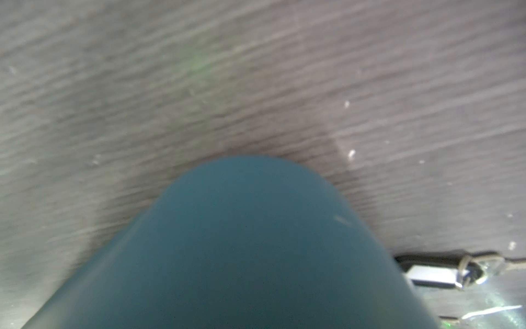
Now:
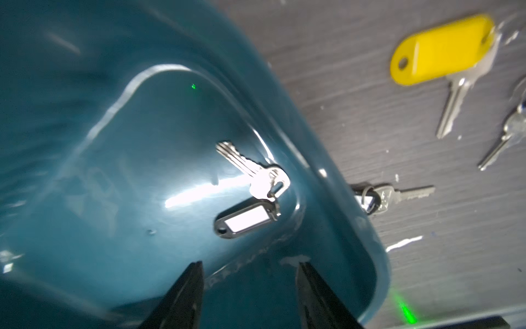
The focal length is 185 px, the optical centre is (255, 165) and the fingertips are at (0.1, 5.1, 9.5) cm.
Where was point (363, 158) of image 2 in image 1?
[468, 223]
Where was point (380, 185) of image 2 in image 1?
[482, 254]
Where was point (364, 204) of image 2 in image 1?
[460, 277]
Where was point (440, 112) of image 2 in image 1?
out of view
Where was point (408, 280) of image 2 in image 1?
out of view
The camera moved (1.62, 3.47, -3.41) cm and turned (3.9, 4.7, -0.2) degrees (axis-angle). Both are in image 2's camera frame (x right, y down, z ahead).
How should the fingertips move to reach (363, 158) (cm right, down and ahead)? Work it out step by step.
Match in image 1: (468, 223)
Lens distortion: small
Without the rotation = (468, 223) rotated by (-3.9, -4.7, 0.2) degrees = (440, 232)
Shift in x = 440 − 363 = 77 px
Pixels from centre = 440 − 255 = 185 px
Depth = (focal length × move right − pixels from centre × move ahead) / shift = (185 × 1.62 − 185 × (-3.41)) / 77 = (299.7 − (-630.85)) / 77 = 930.55 / 77 = 12.1 cm
Right of the camera = (x − centre x) × depth / focal length = (363 − 255) × 12.1 / 185 = 7.1 cm
Down from the camera = (y − centre y) × depth / focal length = (158 − 165) × 12.1 / 185 = -0.5 cm
Offset = (right, down, depth) − fingertips = (7.1, -0.5, 12.1) − (0.1, 5.1, 9.5) = (7.0, -5.6, 2.6) cm
Between the fingers? no
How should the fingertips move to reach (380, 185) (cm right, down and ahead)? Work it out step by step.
Match in image 1: (482, 254)
Lens distortion: small
Without the rotation = (482, 254) rotated by (-3.9, -4.7, 0.2) degrees = (454, 262)
Shift in y = 262 − 185 = 77 px
Pixels from centre = 262 − 165 = 97 px
Depth = (focal length × move down − pixels from centre × move ahead) / shift = (185 × 3.47 − 97 × (-3.41)) / 77 = (641.95 − (-330.77)) / 77 = 972.72 / 77 = 12.6 cm
Right of the camera = (x − centre x) × depth / focal length = (380 − 255) × 12.6 / 185 = 8.5 cm
Down from the camera = (y − centre y) × depth / focal length = (185 − 165) × 12.6 / 185 = 1.4 cm
Offset = (right, down, depth) − fingertips = (8.5, 1.4, 12.6) − (0.1, 5.1, 9.5) = (8.4, -3.7, 3.1) cm
Between the fingers? no
